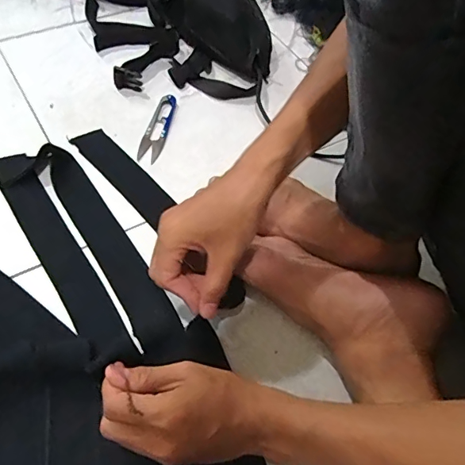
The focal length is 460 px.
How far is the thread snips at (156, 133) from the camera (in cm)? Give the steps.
Edge pixels: (170, 94), (140, 161)
Physical size ≈ 9.5 cm
Size in the image = sqrt((170 - 140)^2 + (161 - 94)^2) = 73 px
Distance = focal length * physical size / size in the image = 460 * 9.5 / 73 = 59.9 cm
